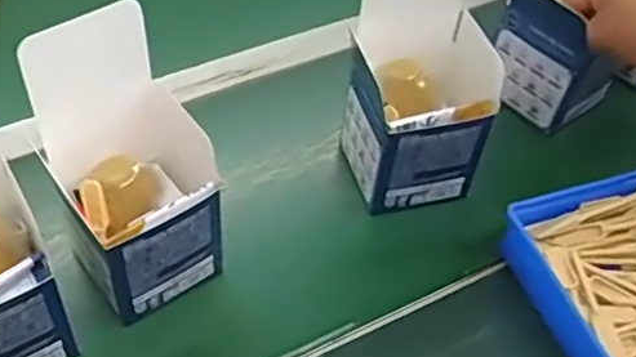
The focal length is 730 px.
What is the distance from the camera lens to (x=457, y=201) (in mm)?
571

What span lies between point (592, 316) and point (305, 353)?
187 millimetres

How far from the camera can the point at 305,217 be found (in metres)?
0.55

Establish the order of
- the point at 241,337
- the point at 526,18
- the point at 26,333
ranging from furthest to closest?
the point at 526,18, the point at 241,337, the point at 26,333

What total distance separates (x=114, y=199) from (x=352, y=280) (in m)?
0.19

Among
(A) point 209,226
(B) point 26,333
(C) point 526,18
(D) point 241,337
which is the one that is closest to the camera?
(B) point 26,333

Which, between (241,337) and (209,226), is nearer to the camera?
(209,226)

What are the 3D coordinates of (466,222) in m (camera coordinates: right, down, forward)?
(0.112, 0.033, 0.569)

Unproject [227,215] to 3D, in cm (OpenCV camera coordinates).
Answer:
(-6.7, 2.8, 54.0)

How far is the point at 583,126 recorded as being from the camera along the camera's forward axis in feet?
2.55

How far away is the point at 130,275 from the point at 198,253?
0.155ft

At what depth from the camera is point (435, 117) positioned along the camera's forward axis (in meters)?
0.50

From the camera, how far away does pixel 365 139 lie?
21.41 inches

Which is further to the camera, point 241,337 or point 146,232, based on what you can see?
point 241,337

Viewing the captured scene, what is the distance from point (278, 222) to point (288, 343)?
0.09 m

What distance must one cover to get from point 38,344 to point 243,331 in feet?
0.48

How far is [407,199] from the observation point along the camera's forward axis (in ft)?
1.83

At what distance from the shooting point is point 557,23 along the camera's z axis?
563mm

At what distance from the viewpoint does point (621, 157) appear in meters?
0.79

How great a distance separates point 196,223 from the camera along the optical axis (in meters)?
0.46

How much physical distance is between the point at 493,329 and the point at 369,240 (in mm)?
107

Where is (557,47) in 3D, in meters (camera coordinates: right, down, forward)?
(0.182, -0.101, 0.576)
